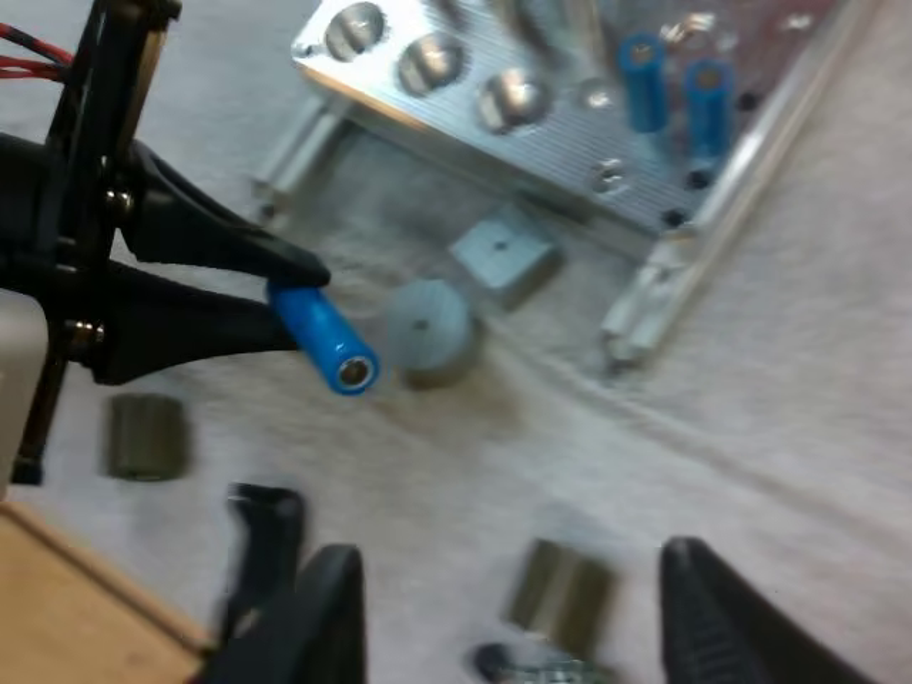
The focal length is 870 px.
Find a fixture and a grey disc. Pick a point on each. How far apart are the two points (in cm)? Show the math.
Fixture: pixel (572, 100), depth ≈ 42.1 cm
Grey disc: pixel (428, 331), depth ≈ 43.0 cm
Offset across the image ≈ 13.2 cm
Depth offset = 43.0 - 42.1 = 0.9 cm
Straight-line distance = √(offset across the image² + depth offset²) = √(13.2² + 0.9²) = 13.2 cm
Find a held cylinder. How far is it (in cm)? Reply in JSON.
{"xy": [325, 339], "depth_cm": 29.4}
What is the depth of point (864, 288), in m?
0.409
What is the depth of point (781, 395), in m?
0.402
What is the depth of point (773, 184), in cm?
43.9
